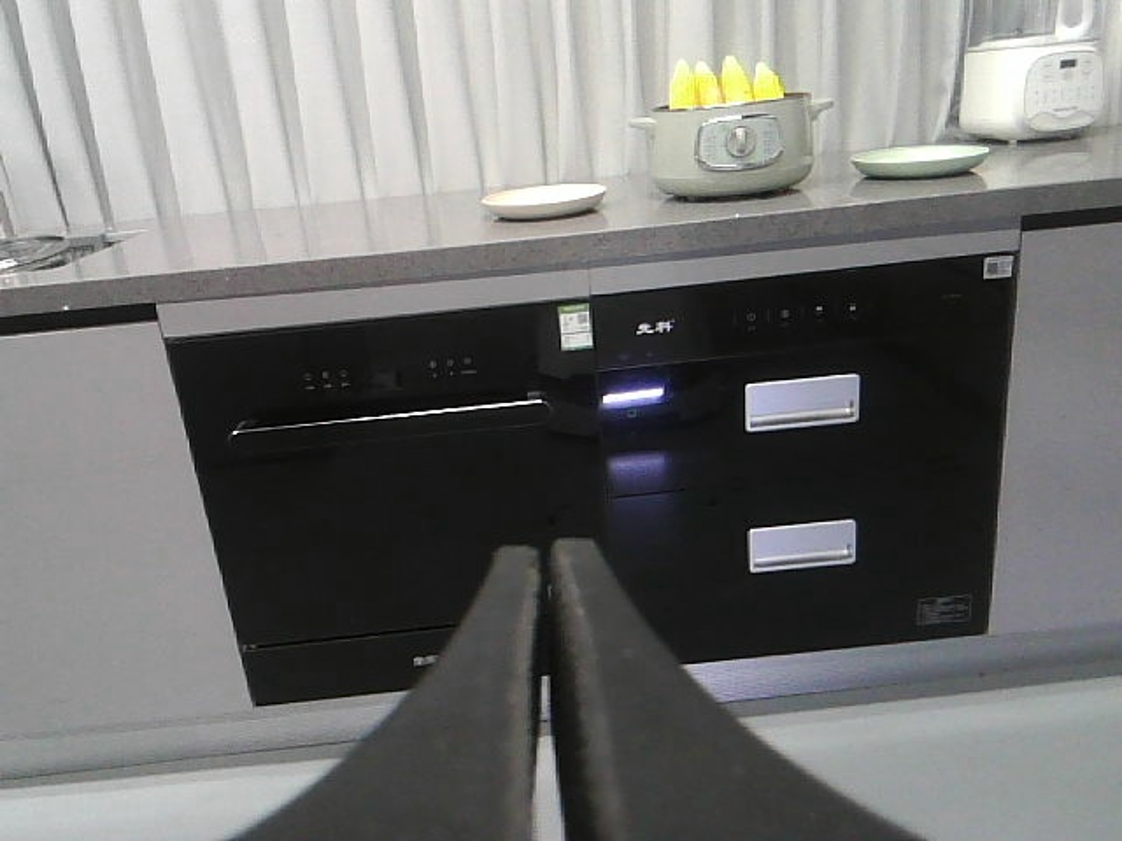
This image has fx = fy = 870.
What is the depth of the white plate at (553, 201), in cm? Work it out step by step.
Physical size ~ 18.6 cm
Edge pixels: (482, 201), (600, 201)
Apparent size = 600 - 482 = 118 px
Distance from the camera = focal length * physical size / apparent size = 870 * 18.6 / 118 = 137.1 cm
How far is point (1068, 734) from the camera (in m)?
1.328
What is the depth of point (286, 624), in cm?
134.1
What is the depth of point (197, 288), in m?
1.166
